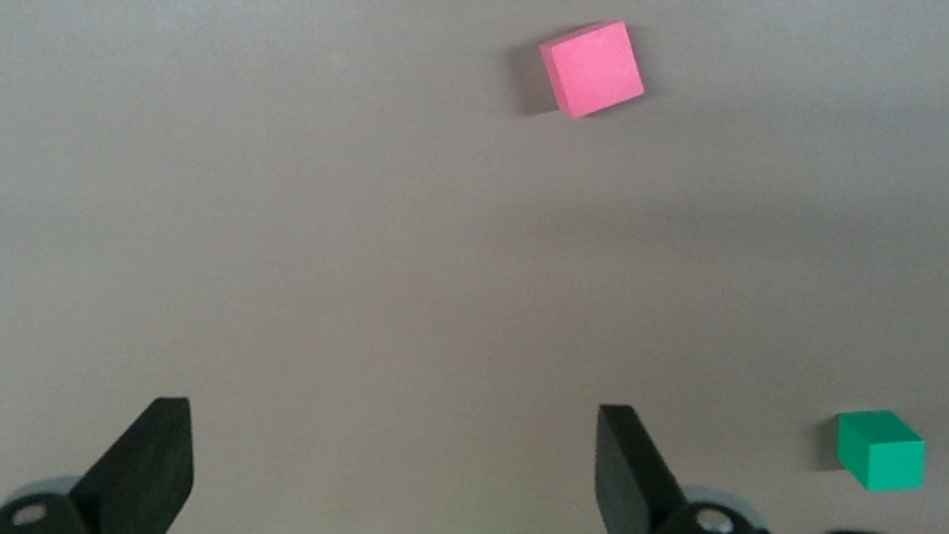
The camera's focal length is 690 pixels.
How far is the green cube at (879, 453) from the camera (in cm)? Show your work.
Physical span ~ 7.2 cm
Endpoints: (879, 412), (879, 492)
Span in pixels = 492 - 412 = 80 px
Depth = focal length * physical span / span in pixels = 690 * 7.2 / 80 = 62.1 cm
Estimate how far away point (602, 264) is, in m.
0.634
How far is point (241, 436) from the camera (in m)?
0.679
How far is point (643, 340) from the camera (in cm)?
65.0
